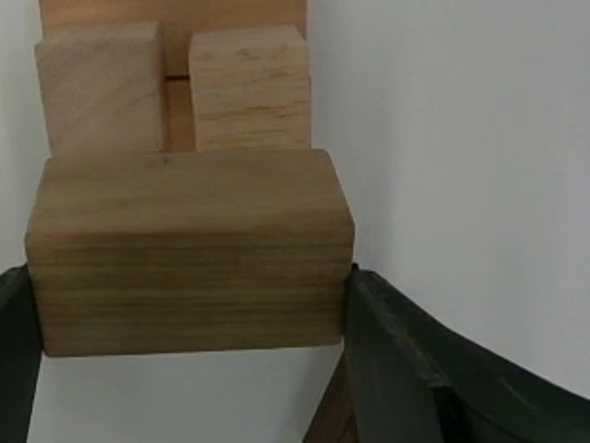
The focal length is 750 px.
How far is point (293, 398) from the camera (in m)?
0.273
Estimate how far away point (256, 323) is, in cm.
14.7
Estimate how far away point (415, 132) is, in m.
0.236
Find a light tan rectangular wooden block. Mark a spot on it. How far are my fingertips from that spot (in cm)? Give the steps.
Where the fingertips would meet: at (192, 289), depth ≈ 14.9 cm
Light tan rectangular wooden block: at (167, 253), depth ≈ 13.8 cm
Ahead = object depth - fingertip depth = 13.8 - 14.9 = -1.1 cm
Right of the fingertips ≈ -0.4 cm
Down from the fingertips ≈ -0.8 cm
Total distance = √(ahead² + right² + down²) = √((-1.1)² + (-0.4)² + (-0.8)²) = 1.4 cm
